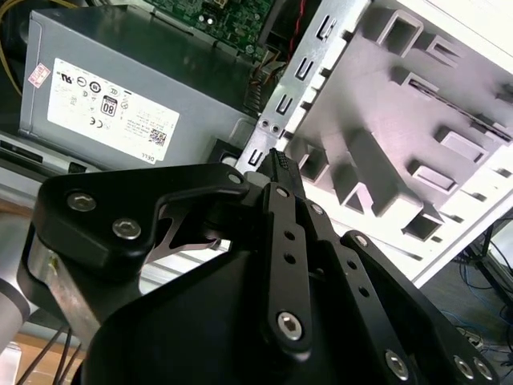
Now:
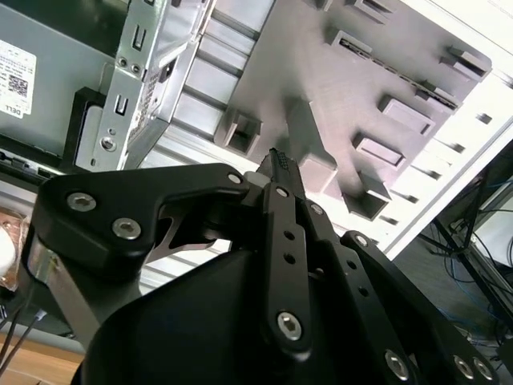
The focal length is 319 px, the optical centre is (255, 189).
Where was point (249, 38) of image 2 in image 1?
[321, 75]
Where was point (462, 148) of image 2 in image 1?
[509, 173]
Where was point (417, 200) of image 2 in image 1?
[462, 220]
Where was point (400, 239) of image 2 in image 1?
[443, 256]
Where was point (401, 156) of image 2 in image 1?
[453, 181]
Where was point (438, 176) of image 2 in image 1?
[484, 198]
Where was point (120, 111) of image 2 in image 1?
[253, 162]
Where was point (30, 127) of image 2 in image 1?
hidden
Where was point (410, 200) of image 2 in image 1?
[456, 220]
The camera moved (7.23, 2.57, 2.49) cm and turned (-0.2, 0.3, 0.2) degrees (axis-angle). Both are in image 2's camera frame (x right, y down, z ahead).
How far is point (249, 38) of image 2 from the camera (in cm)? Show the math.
Match in image 1: (321, 75)
Lens distortion: small
Corrected for the turn = (321, 75) rotated by (0.2, -0.3, -0.2) degrees = (319, 74)
Parallax in x = 319 - 249 = 70 px
Pixels from centre = 319 - 255 = 64 px
Depth = (focal length * move right - pixels from centre * move ahead) / parallax = (319 * 7.23 - 64 * 2.49) / 70 = (2306.37 - 159.36) / 70 = 2147.01 / 70 = 30.7 cm
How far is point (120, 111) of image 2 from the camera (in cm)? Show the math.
Match in image 1: (253, 162)
Lens distortion: small
Corrected for the turn = (253, 162) rotated by (0.2, -0.3, -0.2) degrees = (251, 161)
Parallax in x = 251 - 120 = 131 px
Pixels from centre = 251 - 255 = -4 px
Depth = (focal length * move right - pixels from centre * move ahead) / parallax = (319 * 7.23 - (-4) * 2.49) / 131 = (2306.37 - (-9.96)) / 131 = 2316.33 / 131 = 17.7 cm
